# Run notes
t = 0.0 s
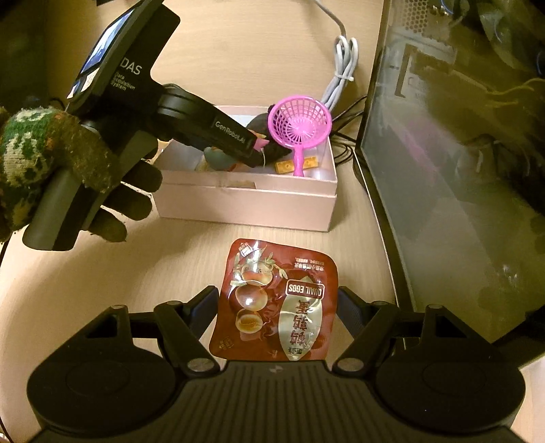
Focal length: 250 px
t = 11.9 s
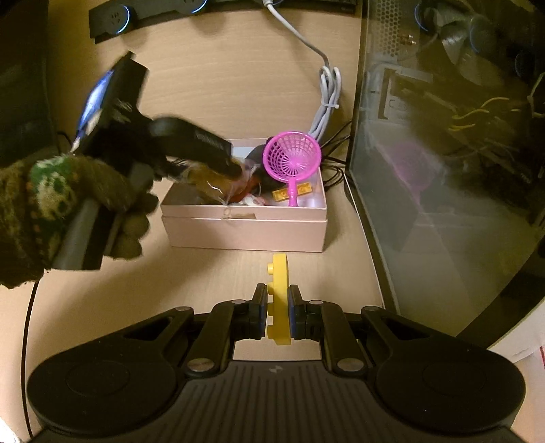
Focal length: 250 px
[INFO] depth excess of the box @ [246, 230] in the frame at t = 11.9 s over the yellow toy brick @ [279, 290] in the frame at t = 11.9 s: 17 centimetres
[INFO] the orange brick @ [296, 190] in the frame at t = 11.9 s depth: 34 centimetres
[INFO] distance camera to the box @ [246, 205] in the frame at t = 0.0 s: 26 centimetres
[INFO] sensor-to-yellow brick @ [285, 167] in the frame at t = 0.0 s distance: 34 centimetres
